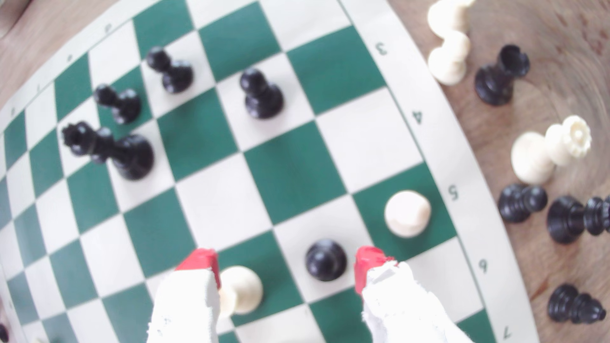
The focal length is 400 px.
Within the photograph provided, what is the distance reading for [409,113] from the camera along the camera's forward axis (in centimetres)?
17.4

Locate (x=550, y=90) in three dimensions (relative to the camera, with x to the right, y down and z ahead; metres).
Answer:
(0.122, -0.047, 0.170)

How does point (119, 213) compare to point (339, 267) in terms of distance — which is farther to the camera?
point (119, 213)

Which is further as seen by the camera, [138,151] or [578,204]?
[138,151]

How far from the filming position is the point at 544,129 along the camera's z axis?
0.552 ft

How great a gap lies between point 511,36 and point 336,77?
0.329ft

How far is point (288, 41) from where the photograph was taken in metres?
0.183

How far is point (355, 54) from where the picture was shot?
0.179m

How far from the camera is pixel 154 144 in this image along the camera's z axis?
0.184 meters

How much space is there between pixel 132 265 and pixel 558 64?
0.255m

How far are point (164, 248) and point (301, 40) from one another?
4.83 inches

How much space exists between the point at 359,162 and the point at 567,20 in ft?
0.536

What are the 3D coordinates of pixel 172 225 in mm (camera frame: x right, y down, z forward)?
(-72, 22, 178)

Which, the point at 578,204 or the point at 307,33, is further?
the point at 307,33

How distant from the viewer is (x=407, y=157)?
0.172 metres

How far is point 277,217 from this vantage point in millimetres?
174

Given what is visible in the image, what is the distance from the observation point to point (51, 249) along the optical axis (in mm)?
184

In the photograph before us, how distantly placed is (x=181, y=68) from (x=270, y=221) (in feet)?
0.290

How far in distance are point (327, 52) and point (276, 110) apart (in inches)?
1.49

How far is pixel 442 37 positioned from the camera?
178 mm

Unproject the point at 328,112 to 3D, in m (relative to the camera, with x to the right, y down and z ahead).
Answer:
(0.004, -0.031, 0.177)
